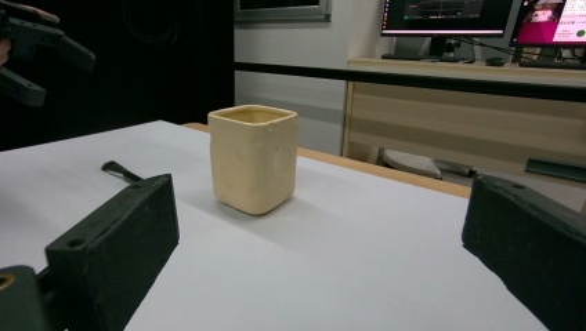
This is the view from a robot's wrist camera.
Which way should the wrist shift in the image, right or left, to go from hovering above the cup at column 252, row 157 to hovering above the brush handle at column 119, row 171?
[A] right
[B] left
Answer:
B
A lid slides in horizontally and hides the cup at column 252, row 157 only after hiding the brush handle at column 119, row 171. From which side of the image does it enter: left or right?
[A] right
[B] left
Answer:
B
